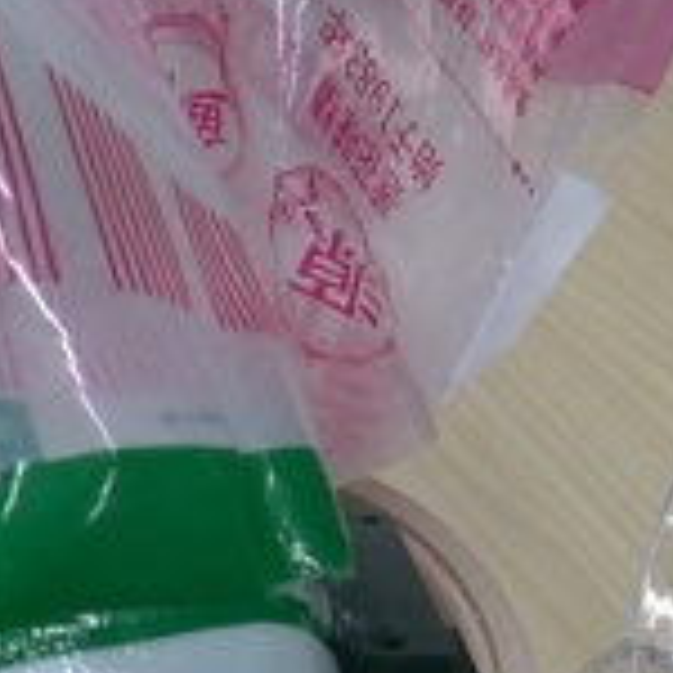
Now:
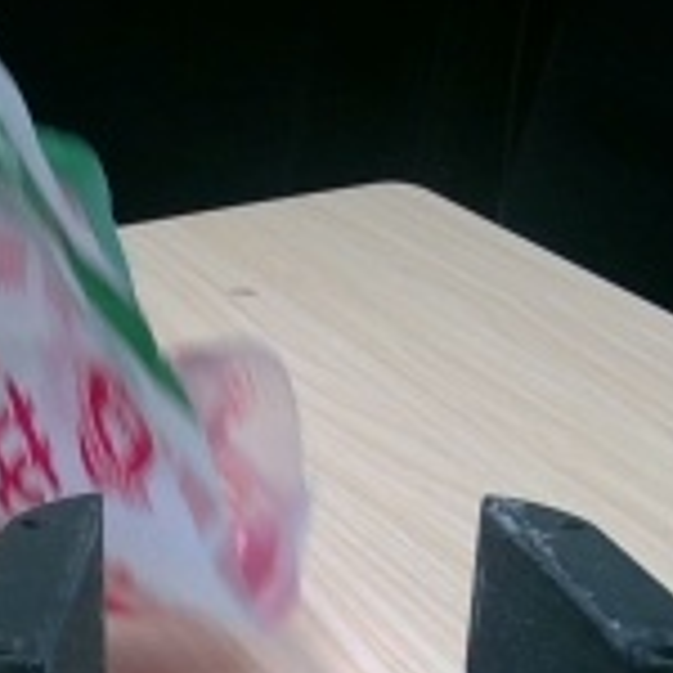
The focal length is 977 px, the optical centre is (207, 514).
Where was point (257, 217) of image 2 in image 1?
out of view
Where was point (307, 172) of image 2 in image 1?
out of view
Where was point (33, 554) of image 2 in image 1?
on the gripper
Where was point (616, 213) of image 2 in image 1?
out of view
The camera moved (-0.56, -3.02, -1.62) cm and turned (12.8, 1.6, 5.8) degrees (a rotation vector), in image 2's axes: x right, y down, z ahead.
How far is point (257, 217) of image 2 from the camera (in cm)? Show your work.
Same point in image 1: out of view, so can't triangulate
Depth: about 63.4 cm
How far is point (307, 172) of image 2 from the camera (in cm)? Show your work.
Same point in image 1: out of view, so can't triangulate
Depth: about 143.5 cm
